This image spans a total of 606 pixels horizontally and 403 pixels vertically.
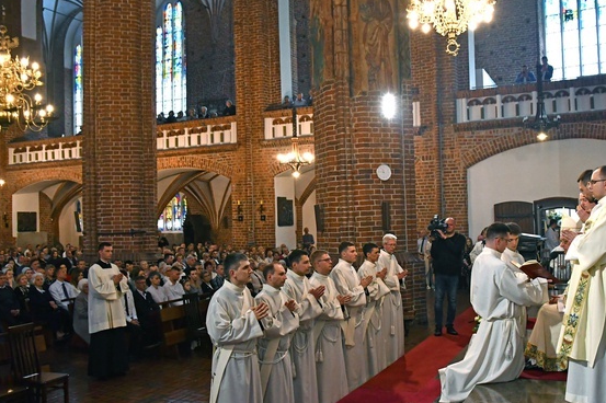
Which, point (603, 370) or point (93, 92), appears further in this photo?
point (93, 92)

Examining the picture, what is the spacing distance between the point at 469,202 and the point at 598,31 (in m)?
9.02

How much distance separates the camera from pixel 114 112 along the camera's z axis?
10.8m

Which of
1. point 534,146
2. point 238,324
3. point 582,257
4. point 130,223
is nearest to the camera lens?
point 582,257

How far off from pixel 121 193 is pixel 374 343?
5.48 meters

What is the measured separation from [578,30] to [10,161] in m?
21.9

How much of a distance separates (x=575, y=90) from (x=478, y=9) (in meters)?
5.78

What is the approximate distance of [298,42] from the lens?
26.4m

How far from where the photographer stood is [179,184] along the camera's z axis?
2295 cm

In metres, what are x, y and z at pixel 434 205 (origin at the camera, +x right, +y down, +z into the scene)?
(3.59, 0.10, 16.91)

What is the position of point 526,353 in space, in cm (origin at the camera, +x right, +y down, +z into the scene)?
(202, 137, 560)

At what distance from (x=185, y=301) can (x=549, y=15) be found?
58.5 ft

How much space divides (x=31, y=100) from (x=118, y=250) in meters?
3.82

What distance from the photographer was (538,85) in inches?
589

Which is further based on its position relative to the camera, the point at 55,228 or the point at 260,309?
the point at 55,228

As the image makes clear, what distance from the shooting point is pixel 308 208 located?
72.1ft

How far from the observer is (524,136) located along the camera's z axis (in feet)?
53.2

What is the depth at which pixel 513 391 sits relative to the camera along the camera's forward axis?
5.00m

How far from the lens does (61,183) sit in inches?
1041

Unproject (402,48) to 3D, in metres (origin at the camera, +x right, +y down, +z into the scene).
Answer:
(1.60, -2.45, 9.90)

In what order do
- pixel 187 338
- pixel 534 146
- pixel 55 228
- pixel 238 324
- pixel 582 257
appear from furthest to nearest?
pixel 55 228
pixel 534 146
pixel 187 338
pixel 238 324
pixel 582 257

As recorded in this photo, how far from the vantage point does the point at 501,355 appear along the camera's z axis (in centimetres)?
538

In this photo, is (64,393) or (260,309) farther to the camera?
(64,393)
